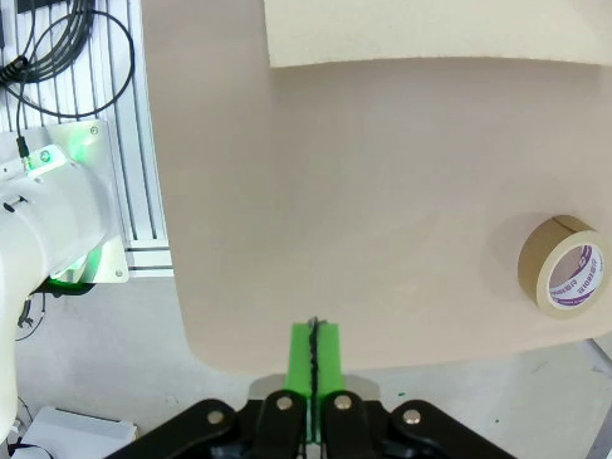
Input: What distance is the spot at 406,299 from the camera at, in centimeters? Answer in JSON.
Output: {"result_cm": 48.8}
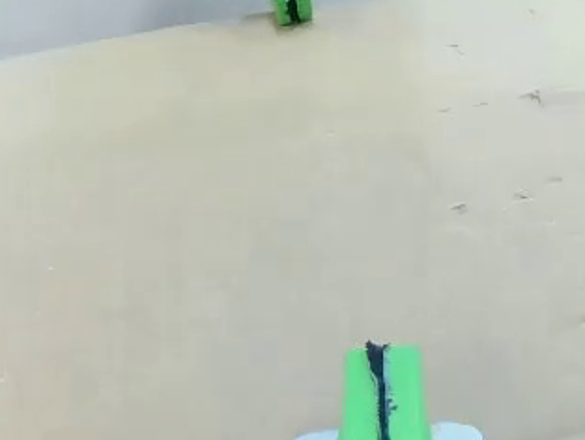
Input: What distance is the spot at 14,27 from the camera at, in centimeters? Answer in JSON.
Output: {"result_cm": 59.6}
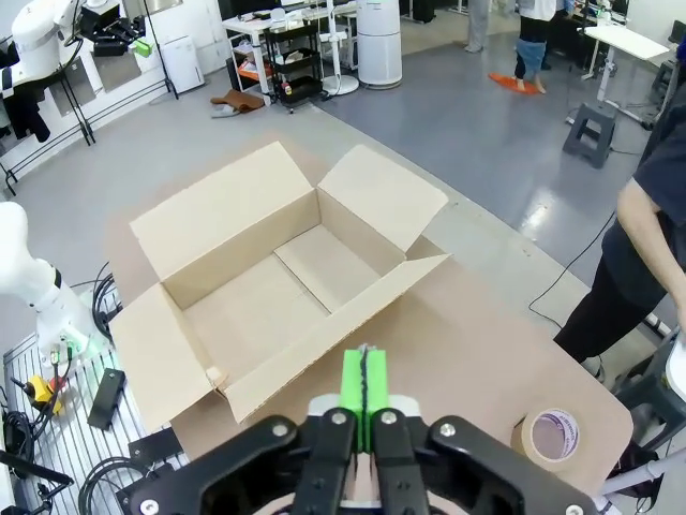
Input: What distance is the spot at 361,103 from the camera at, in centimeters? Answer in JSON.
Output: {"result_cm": 295.8}
